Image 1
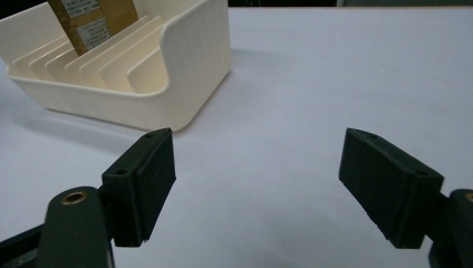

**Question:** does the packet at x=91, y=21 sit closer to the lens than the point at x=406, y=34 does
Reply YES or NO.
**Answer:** YES.

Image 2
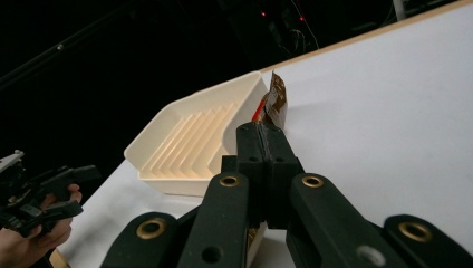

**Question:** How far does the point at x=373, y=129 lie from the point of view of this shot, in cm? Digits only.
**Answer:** 26

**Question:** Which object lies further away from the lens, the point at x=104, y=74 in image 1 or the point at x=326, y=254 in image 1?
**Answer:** point at x=104, y=74 in image 1

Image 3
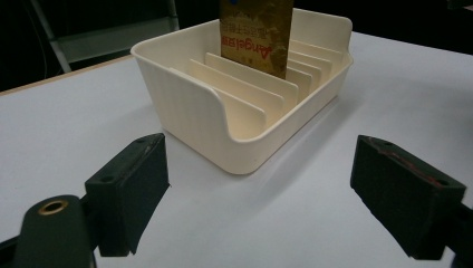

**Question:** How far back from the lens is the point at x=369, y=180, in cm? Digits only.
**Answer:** 9

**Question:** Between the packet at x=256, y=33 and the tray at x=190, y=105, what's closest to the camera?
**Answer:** tray

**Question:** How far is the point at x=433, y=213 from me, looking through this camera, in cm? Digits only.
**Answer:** 6

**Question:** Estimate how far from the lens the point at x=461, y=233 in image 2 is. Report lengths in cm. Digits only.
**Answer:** 15

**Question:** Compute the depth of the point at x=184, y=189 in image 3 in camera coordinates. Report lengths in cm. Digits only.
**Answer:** 22

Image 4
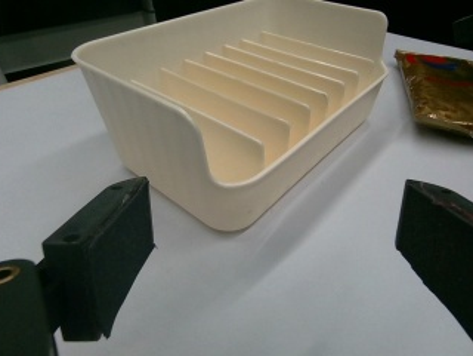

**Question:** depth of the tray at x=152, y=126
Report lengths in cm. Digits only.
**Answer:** 19

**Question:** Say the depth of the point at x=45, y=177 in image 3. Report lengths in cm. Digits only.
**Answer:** 23

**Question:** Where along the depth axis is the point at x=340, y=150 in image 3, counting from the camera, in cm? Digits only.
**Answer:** 25

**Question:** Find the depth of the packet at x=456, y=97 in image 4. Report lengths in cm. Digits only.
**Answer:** 31

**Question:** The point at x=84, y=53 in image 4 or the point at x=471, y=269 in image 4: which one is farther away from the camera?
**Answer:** point at x=84, y=53 in image 4

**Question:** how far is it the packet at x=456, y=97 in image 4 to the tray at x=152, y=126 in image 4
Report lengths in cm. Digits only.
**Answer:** 30

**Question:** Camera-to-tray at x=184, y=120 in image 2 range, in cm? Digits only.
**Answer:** 44

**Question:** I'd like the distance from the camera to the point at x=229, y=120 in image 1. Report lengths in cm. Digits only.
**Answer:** 23

